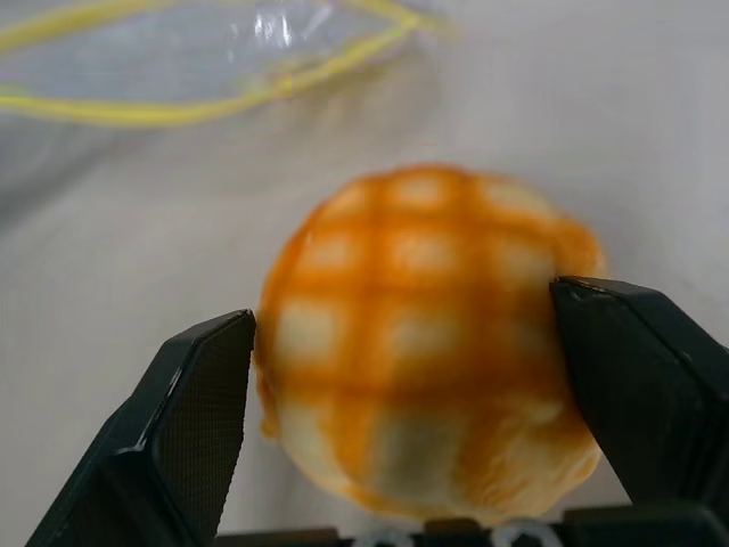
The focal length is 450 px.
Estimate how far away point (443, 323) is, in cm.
7.9
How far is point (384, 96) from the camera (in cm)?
17.9
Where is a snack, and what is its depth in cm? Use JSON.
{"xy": [420, 366], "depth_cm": 7.7}
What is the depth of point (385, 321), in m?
0.080
